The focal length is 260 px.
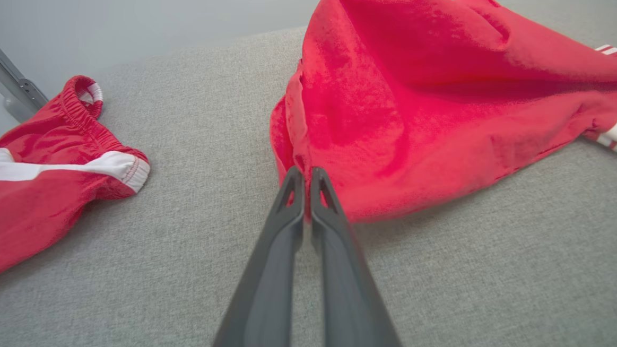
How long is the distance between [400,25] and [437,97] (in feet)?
0.235

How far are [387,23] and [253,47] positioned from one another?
0.641ft

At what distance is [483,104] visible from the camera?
22.8cm

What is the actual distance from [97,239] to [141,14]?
26.33 inches

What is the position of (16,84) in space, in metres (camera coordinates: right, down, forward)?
(-0.771, -0.235, 0.606)

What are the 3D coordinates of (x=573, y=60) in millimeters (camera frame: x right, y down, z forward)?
(222, -94, 209)

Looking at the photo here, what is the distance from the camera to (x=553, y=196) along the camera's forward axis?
179 mm

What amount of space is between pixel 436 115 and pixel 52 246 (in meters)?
0.311

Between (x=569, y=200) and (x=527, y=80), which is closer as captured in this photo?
(x=569, y=200)

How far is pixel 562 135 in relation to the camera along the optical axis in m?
0.200

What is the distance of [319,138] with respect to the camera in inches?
7.68

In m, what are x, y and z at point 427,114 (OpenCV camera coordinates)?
(0.101, -0.050, 0.223)

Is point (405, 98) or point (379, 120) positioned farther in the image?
point (405, 98)

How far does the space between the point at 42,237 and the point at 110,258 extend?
0.041 m

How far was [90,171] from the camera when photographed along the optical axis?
160 millimetres

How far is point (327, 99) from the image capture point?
0.201m

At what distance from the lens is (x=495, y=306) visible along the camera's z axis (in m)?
0.148

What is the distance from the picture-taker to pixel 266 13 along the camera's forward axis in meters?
0.668

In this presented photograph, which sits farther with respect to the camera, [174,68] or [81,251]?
[174,68]

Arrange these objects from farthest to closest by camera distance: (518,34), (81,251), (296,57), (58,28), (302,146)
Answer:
(58,28) → (296,57) → (518,34) → (81,251) → (302,146)

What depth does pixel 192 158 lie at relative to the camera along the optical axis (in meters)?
0.212

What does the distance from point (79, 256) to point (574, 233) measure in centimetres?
32.5

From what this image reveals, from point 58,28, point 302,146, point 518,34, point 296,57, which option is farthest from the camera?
point 58,28
